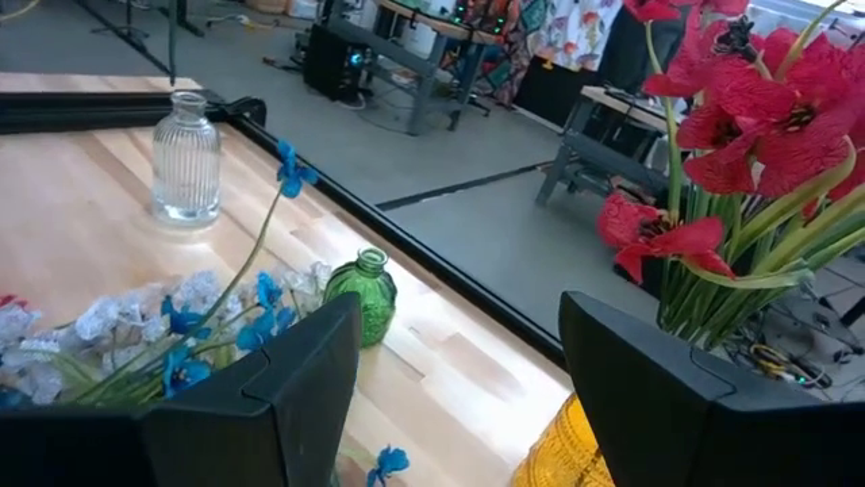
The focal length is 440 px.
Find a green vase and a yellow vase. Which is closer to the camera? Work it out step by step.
Green vase: at (361, 276), depth ≈ 37.7 cm
Yellow vase: at (562, 464), depth ≈ 28.8 cm
Depths: 28.8 < 37.7
Answer: yellow vase
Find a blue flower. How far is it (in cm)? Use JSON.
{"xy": [292, 175], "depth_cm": 25.7}
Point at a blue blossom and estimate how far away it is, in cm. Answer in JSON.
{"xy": [392, 455], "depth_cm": 29.1}
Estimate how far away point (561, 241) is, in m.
2.704
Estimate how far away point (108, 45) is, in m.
3.034
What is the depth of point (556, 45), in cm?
474.6
